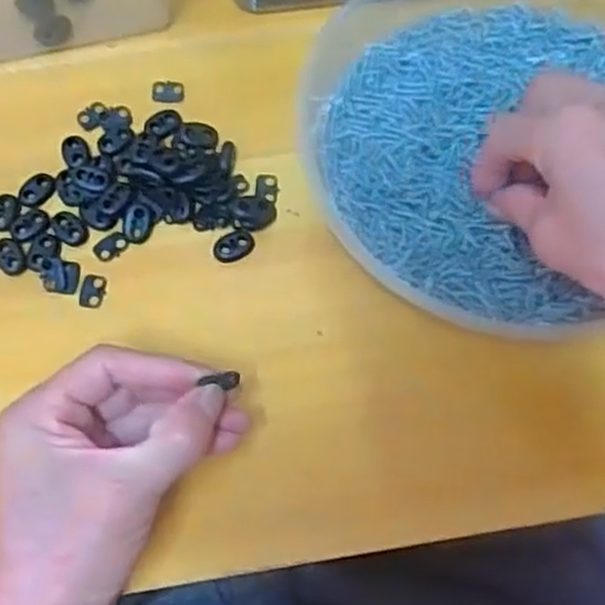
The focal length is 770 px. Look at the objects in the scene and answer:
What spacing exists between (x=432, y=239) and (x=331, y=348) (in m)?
0.078

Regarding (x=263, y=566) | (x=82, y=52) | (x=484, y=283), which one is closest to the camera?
(x=263, y=566)

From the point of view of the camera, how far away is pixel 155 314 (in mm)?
399

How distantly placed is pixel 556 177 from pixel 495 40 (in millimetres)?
166

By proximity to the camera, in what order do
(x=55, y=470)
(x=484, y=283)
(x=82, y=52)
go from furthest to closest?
(x=82, y=52), (x=484, y=283), (x=55, y=470)

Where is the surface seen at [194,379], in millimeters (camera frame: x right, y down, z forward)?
(-46, 33, 324)

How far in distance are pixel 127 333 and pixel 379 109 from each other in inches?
7.13

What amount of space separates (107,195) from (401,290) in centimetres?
16.3

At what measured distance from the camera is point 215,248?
1.336ft

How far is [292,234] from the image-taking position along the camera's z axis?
0.418 m

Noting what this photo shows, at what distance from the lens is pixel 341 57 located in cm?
43.1

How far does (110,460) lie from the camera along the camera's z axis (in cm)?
29.3

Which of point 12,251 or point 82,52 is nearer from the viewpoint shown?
point 12,251

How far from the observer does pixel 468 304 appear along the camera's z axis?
1.291 feet

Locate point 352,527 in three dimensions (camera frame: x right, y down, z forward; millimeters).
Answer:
(24, 106, 365)

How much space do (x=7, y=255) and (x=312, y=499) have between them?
0.664 ft

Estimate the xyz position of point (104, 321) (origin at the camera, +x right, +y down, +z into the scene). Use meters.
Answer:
(-0.103, 0.010, 0.394)

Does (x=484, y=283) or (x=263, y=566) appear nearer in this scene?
(x=263, y=566)

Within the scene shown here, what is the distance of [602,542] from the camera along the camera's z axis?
0.435m

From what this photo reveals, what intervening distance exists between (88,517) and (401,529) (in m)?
0.153

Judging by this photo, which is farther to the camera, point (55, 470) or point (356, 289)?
point (356, 289)

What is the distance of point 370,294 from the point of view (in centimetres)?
39.8

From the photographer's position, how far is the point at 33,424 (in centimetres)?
29.8
